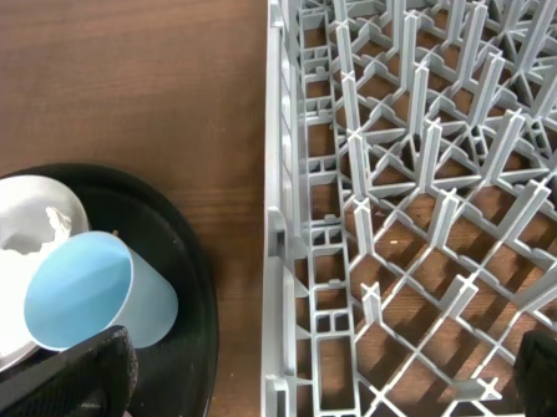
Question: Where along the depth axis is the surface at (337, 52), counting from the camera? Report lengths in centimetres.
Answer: About 41.9 cm.

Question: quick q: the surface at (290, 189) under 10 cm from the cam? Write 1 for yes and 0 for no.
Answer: 0

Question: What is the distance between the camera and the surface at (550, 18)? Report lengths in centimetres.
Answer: About 29.9 cm.

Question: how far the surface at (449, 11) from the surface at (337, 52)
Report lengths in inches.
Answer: About 4.6 in.

